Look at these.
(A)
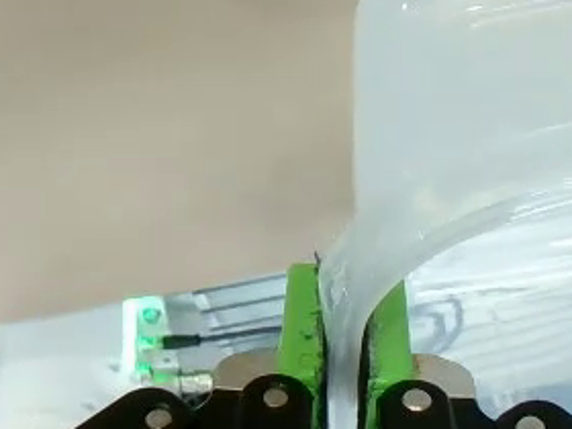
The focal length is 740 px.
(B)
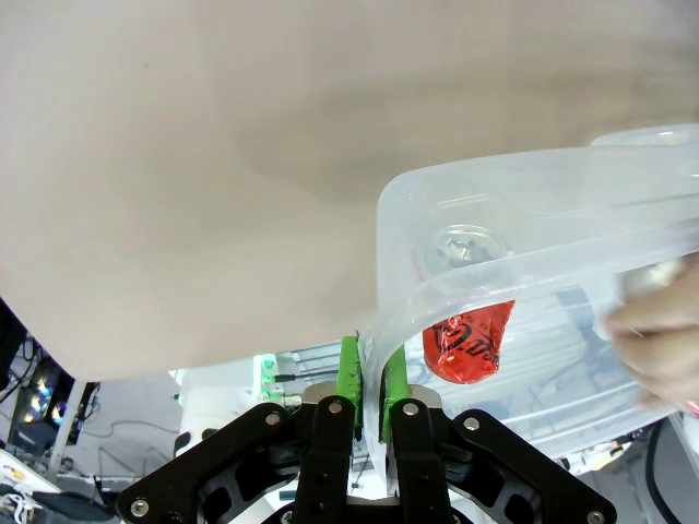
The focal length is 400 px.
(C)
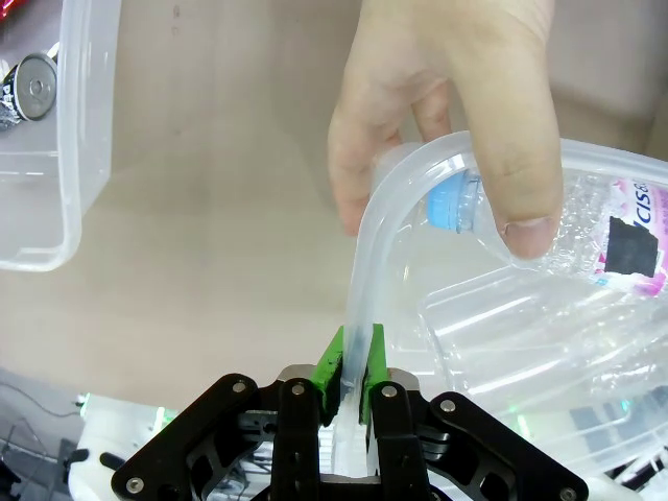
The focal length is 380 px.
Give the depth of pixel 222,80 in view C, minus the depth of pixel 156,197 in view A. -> -6.4 in
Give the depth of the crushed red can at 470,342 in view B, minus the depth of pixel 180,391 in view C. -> -6.7 in
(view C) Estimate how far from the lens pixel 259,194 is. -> 11.4 in
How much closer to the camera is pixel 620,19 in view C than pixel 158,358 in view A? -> 17.1 in
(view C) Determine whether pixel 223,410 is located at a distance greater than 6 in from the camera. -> No
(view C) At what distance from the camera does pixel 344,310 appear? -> 13.9 in
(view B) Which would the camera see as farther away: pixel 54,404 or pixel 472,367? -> Pixel 54,404
